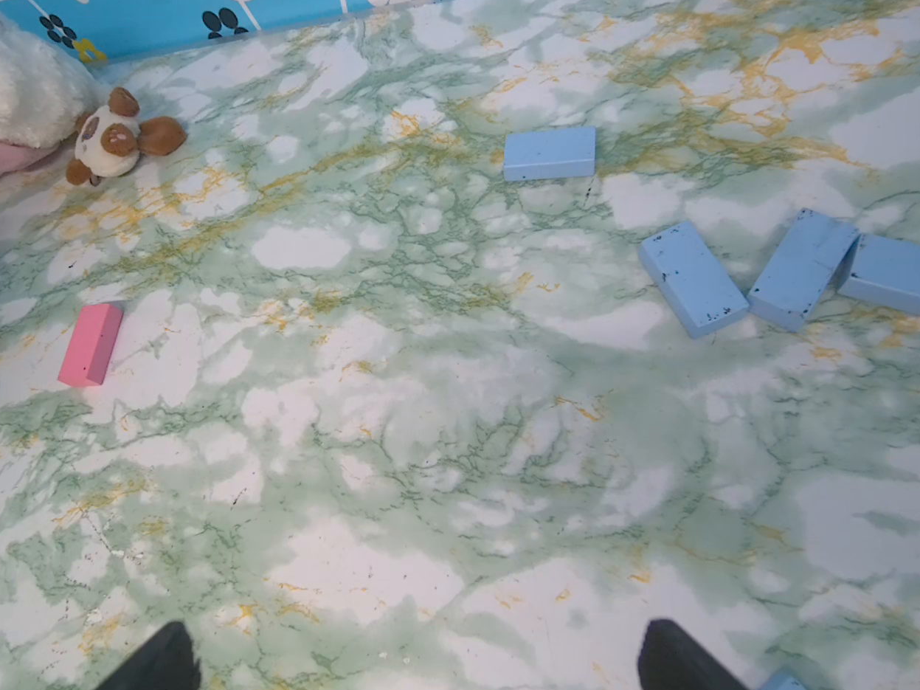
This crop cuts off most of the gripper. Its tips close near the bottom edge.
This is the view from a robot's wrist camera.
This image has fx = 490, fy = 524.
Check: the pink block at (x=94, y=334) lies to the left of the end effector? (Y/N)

Y.

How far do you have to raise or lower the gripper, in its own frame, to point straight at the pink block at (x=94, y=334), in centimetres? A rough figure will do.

6 down

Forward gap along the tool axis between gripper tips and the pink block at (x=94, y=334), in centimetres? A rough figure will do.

29

